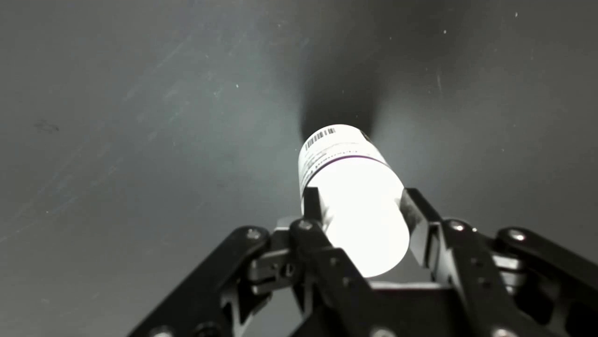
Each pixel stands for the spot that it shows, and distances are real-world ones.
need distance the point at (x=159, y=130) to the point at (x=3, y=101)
That's roughly 5.1 inches.
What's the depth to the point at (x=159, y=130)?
Looks like 11.4 inches.
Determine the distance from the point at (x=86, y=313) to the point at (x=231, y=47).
Around 13.5 inches, point to point.
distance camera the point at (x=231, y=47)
Roughly 10.1 inches from the viewpoint.
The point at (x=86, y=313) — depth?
Maybe 15.2 inches.
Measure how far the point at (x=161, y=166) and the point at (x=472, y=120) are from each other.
Close to 10.3 inches.
